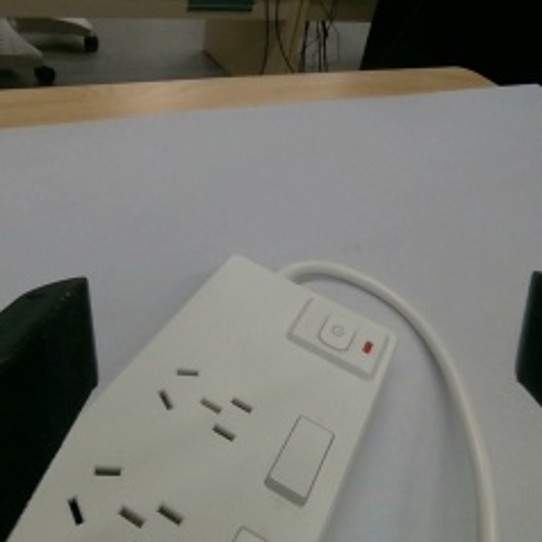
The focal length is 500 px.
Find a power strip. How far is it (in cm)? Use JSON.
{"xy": [206, 454], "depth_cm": 16.0}
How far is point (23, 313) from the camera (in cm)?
8.1
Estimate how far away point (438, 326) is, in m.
0.258
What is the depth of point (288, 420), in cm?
17.5
